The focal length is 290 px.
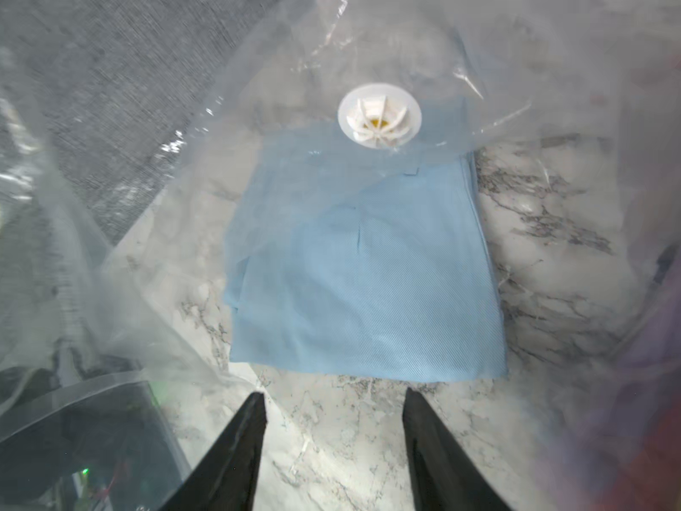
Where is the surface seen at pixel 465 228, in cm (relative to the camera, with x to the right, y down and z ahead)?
(10.5, -2.1, 24.4)

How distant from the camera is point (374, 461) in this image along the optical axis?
9.55 inches

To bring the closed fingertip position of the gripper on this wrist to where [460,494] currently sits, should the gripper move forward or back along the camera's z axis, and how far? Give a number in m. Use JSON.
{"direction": "back", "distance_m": 0.034}

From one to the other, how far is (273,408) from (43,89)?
501 millimetres

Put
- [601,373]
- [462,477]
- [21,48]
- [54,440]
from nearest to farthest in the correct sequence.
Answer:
1. [462,477]
2. [601,373]
3. [54,440]
4. [21,48]

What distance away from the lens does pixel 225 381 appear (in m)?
0.32

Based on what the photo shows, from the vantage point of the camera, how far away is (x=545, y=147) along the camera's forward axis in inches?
10.94

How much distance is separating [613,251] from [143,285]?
0.54 m

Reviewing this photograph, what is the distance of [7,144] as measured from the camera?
0.38 metres

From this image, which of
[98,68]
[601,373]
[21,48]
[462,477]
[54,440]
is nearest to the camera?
[462,477]

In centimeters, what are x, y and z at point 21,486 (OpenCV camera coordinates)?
(-27.9, 18.8, 24.7)

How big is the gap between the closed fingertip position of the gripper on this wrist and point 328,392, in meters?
0.19

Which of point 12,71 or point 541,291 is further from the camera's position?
point 12,71

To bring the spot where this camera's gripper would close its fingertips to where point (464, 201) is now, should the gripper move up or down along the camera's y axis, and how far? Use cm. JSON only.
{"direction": "up", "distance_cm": 9.3}

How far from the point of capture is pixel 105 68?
41.0 cm

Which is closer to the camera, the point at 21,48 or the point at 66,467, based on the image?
the point at 66,467

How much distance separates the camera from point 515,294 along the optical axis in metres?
0.24

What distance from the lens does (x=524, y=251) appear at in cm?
25.2

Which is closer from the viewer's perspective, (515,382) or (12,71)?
(515,382)

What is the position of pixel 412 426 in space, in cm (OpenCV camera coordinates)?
(2.4, 5.3, 9.7)

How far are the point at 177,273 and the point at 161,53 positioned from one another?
335mm

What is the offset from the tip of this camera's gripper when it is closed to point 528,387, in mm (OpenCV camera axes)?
(146, 46, 129)

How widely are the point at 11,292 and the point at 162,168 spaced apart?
0.993ft

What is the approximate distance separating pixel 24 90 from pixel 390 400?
578 mm

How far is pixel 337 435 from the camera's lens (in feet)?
0.85

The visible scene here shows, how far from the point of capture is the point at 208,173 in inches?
18.00

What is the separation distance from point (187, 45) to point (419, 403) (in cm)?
59.4
